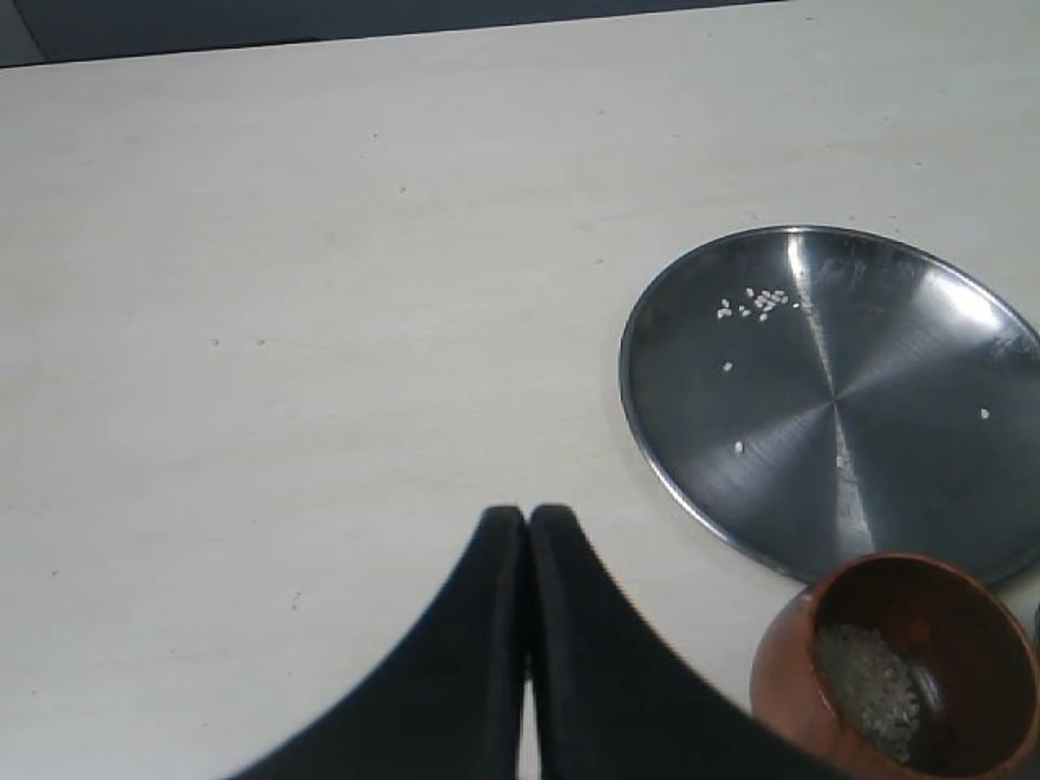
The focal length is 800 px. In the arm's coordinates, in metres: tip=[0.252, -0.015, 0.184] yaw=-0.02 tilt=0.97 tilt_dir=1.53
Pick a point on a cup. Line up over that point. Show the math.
Cup: pixel (943, 610)
Going straight down, the gripper lands at: (503, 768)
Offset right in the image ≈ 0.139 m
Offset up in the image ≈ 0.039 m
Image right, in the arm's axes = (cos(yaw), sin(yaw)) = (cos(-0.02), sin(-0.02)) = (1.000, -0.020)
Image up, in the arm's axes = (-sin(yaw), cos(yaw)) = (0.020, 1.000)
Move = offset right × image right + offset up × image up = 0.139 × (1.000, -0.020) + 0.039 × (0.020, 1.000) = (0.140, 0.036) m
Goal = tip + move = (0.252, -0.015) + (0.140, 0.036) = (0.392, 0.021) m
Distance to move = √(0.140² + 0.036²) = 0.145 m
Lined up before the move (within 0.02 m)? 0.145 ≥ 0.02, so no
